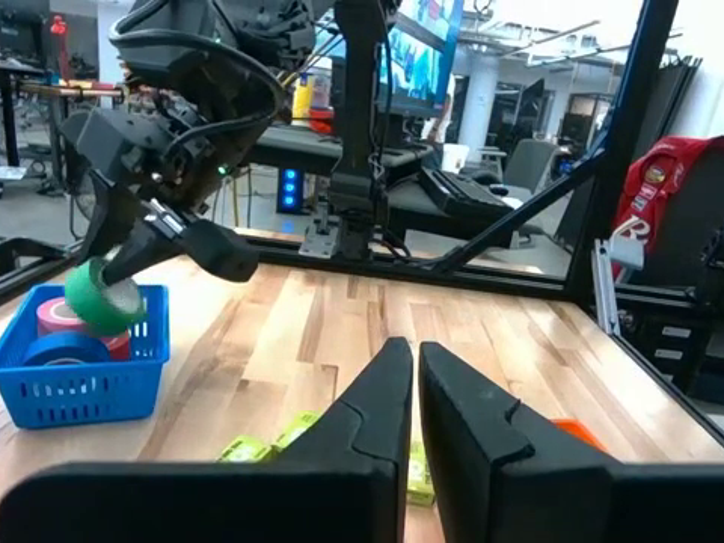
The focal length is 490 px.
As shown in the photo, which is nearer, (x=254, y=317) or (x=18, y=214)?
(x=254, y=317)

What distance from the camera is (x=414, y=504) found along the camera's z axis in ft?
1.160

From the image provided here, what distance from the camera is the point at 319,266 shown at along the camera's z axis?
2.803 feet

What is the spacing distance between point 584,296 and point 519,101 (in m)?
4.062

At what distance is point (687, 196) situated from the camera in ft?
3.326

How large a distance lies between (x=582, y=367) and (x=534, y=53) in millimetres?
4426

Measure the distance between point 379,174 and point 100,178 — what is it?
1.430ft

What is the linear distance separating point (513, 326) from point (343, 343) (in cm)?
27.7

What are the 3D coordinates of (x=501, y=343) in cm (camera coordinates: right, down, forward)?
(19.0, 9.8, 66.0)

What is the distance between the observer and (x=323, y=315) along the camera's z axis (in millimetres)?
664

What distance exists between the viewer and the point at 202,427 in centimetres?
40.6

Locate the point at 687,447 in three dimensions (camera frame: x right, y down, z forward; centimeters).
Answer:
(31.9, 17.2, 46.6)

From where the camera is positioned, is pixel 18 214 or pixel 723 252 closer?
pixel 723 252

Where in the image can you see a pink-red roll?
(67,314)

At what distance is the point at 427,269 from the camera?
87.7 cm

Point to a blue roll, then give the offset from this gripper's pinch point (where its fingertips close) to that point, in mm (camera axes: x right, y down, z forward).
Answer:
[62,350], offset (-242, 40, 266)

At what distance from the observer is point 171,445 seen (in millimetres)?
379

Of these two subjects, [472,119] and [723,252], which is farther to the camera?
[472,119]

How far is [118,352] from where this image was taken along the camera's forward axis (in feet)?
1.433
